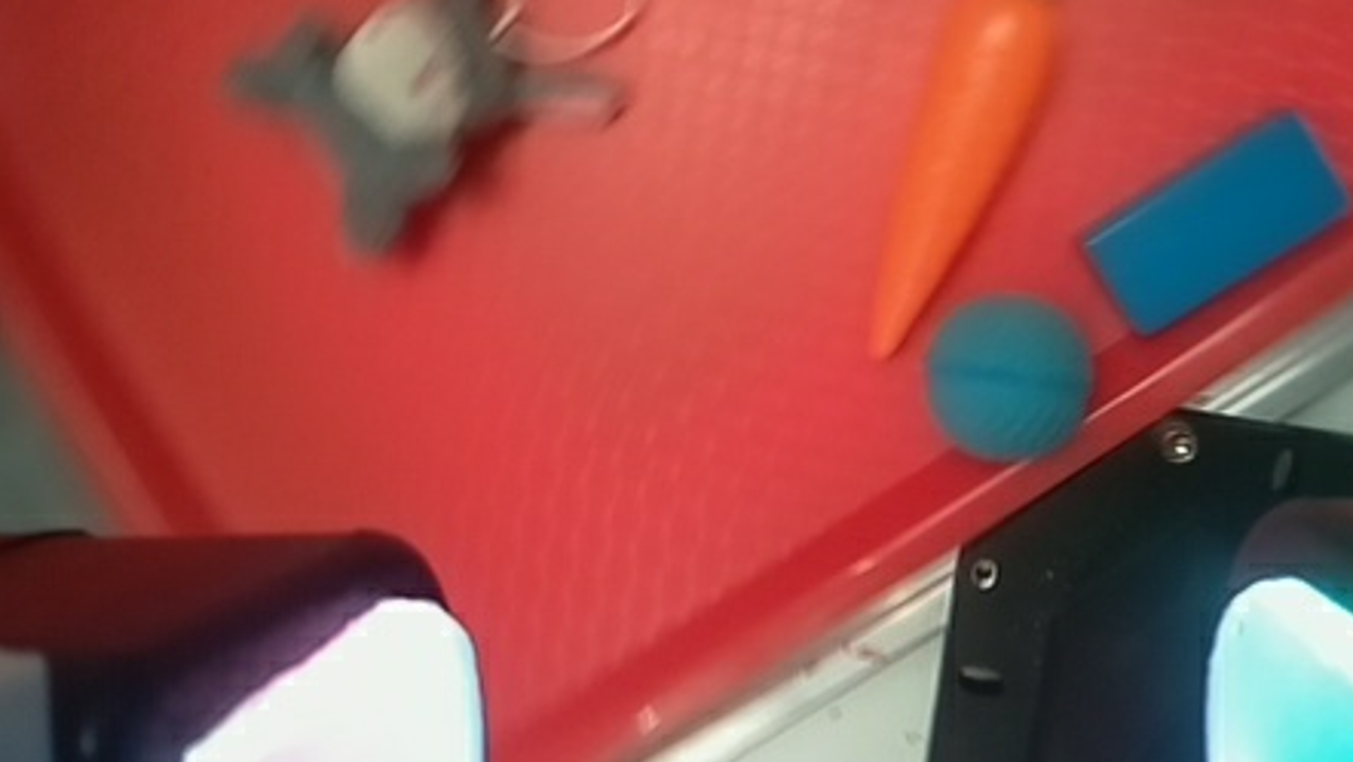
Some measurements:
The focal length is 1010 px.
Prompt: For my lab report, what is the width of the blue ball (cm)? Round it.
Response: Approx. 4 cm

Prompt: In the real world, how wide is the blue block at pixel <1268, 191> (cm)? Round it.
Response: Approx. 3 cm

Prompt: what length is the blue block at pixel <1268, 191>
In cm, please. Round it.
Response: Approx. 6 cm

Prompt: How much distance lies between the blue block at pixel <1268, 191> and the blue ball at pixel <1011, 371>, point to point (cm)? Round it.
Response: Approx. 8 cm

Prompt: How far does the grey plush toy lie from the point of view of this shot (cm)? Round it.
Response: Approx. 25 cm

